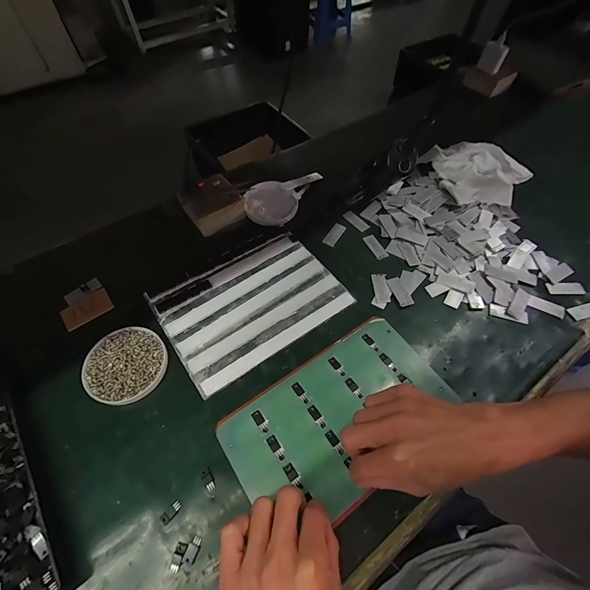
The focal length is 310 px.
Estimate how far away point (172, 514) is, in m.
0.314
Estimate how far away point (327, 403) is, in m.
0.342
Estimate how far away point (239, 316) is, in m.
0.438
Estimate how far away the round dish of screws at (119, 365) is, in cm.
39.5
